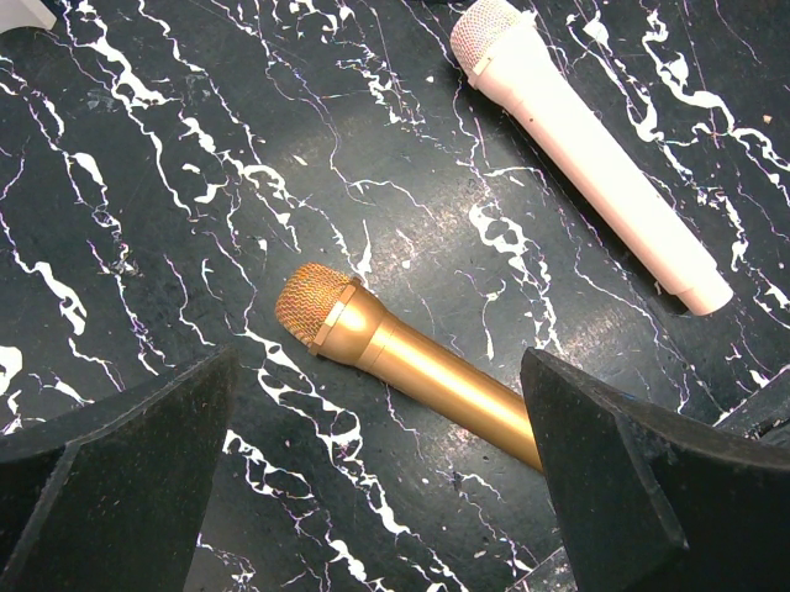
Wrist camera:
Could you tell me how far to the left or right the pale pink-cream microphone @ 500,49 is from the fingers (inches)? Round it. 3 inches to the right.
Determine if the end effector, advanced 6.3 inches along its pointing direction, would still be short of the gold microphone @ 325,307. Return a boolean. False
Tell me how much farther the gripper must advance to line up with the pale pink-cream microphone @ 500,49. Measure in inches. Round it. 8 inches.
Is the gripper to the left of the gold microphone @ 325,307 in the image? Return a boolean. False
